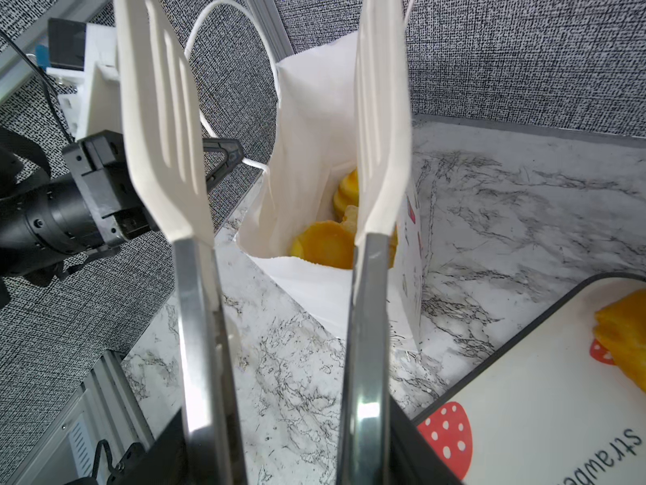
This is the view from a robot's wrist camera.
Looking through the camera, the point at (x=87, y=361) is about 52 centimeters away.
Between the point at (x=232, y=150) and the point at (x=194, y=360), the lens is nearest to the point at (x=194, y=360).
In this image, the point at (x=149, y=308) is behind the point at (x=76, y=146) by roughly 45 centimeters.
